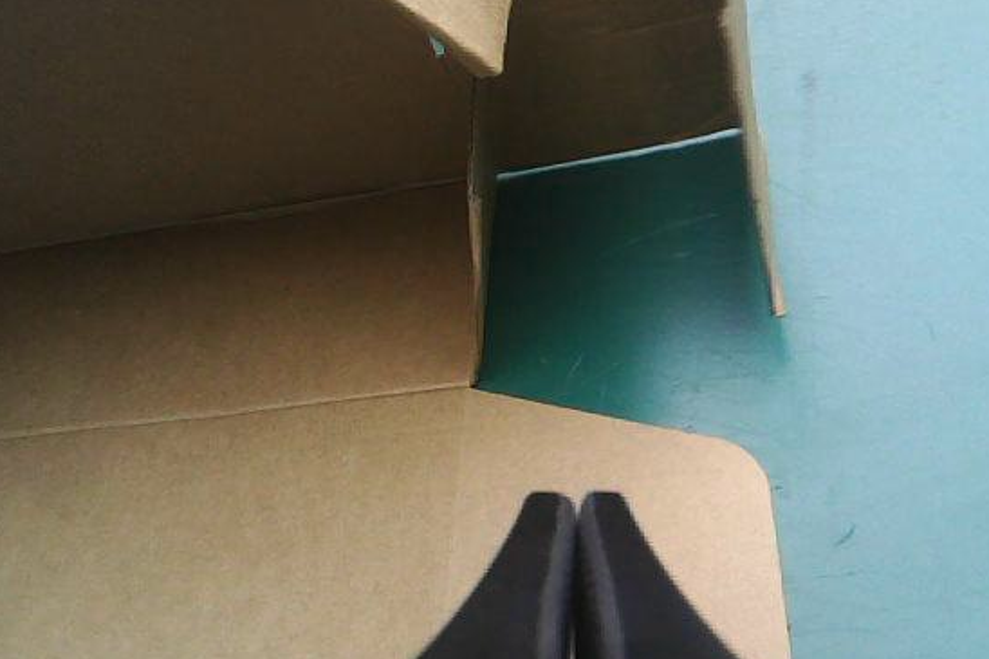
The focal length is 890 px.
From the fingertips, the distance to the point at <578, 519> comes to 0.015 metres.
